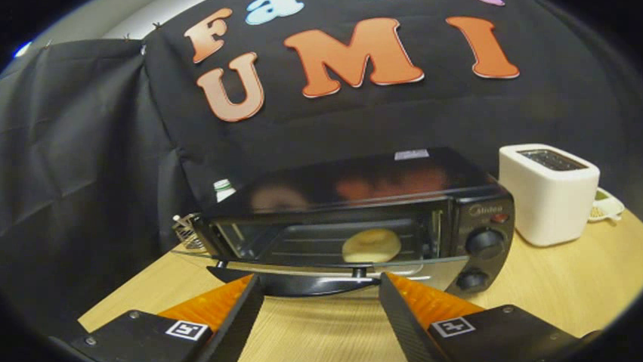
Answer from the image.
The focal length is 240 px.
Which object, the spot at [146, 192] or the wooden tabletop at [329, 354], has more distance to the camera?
spot at [146, 192]

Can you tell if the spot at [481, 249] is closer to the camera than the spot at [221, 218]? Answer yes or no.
yes

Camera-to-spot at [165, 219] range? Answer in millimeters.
1015

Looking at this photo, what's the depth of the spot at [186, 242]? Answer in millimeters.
611

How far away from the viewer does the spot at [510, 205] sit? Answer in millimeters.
166

